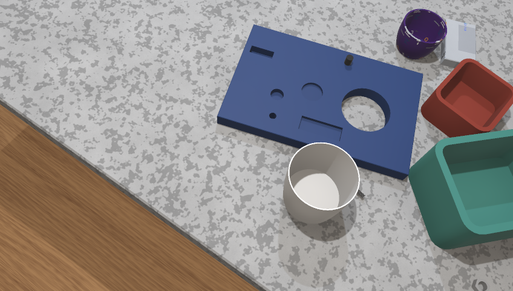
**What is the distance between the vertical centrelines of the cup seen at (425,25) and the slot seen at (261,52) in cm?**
19.2

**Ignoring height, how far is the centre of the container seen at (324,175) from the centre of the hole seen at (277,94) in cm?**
11.5

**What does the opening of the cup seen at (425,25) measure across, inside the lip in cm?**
4.8

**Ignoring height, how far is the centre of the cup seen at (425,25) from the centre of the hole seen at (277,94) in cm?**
19.5

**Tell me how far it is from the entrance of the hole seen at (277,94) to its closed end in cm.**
0.6

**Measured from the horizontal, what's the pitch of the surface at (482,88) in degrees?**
90

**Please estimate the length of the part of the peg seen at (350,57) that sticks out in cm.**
1.0

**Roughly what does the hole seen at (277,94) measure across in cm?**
1.5

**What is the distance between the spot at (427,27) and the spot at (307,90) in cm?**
18.2

